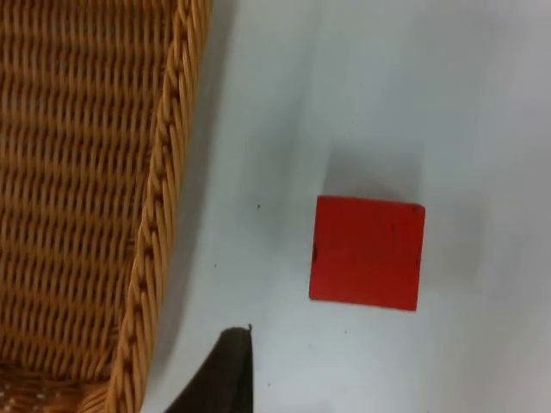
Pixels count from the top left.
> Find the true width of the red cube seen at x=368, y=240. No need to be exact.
5 centimeters
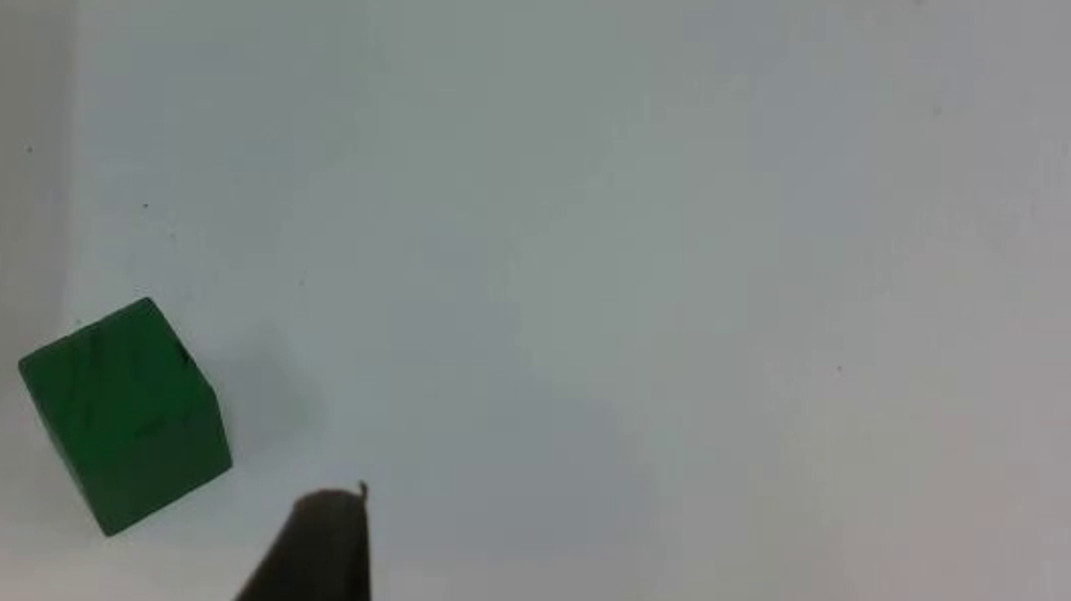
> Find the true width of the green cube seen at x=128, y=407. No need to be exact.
5 centimeters
